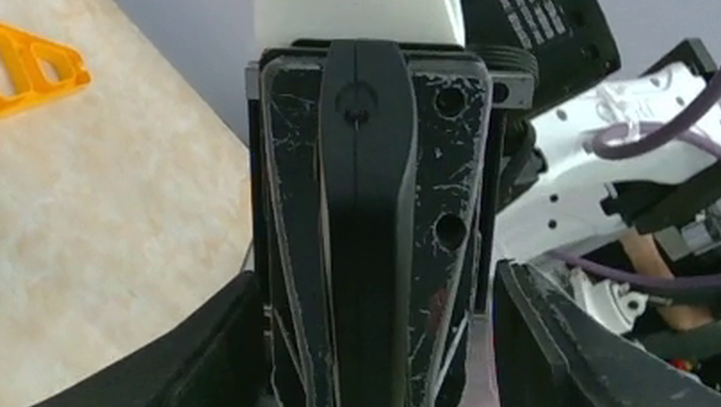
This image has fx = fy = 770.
Figure out whether the surface at (x=166, y=372) or the surface at (x=554, y=95) is nearer the camera. -> The surface at (x=166, y=372)
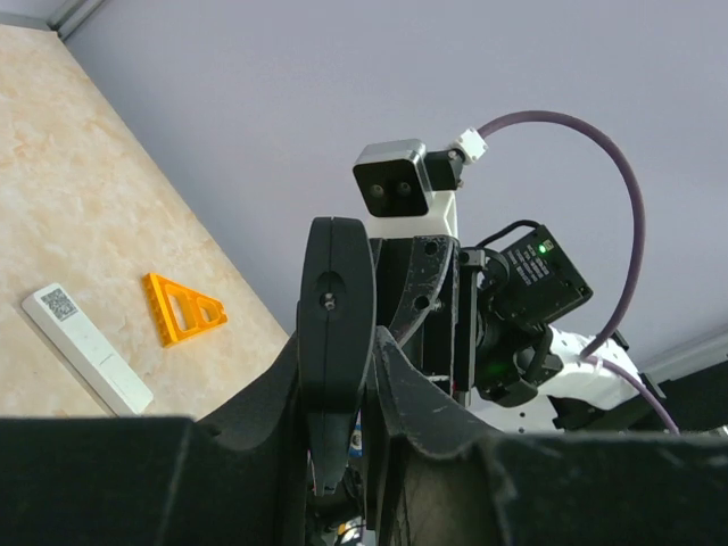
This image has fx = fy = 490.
Figure out whether the surface at (x=342, y=265) or the surface at (x=598, y=258) is nearer the camera. -> The surface at (x=342, y=265)
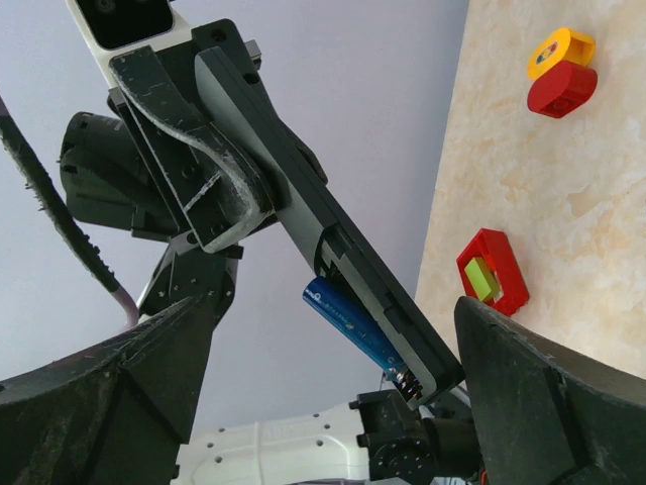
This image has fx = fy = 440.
Figure out whether the surface at (x=207, y=99) or the surface at (x=497, y=251) is nearer the camera. -> The surface at (x=207, y=99)
